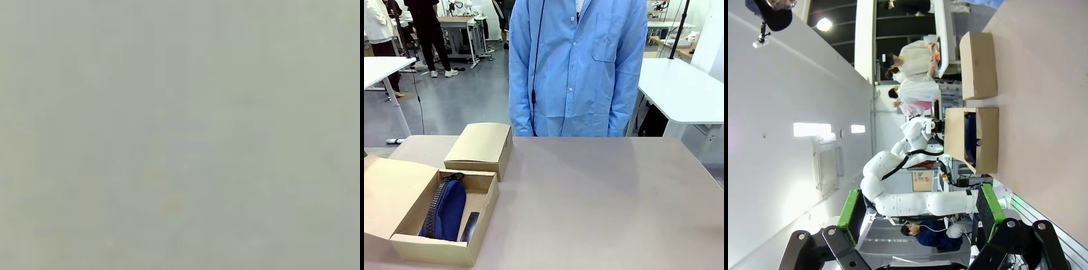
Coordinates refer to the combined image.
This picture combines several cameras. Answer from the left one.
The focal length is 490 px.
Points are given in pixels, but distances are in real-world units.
Q1. From the point at column 36, row 266, how far is the point at column 70, row 17?
A1. Roughly 6.9 cm.

Q2. Given the point at column 36, row 266 and the point at column 62, row 19, return the one closer to the camera.
A2. The point at column 36, row 266.

Q3. Estimate, in the real 3D scene, the distance from the point at column 48, row 235 to the point at column 311, row 74.
A3. Roughly 7.6 cm.

Q4. How far apart are the point at column 62, row 19 and the point at column 15, row 98 in real space, point to point?
A4. Roughly 2.7 cm.

Q5. Along the viewing direction, how far away is the point at column 48, row 235?
A5. Roughly 10.6 cm.

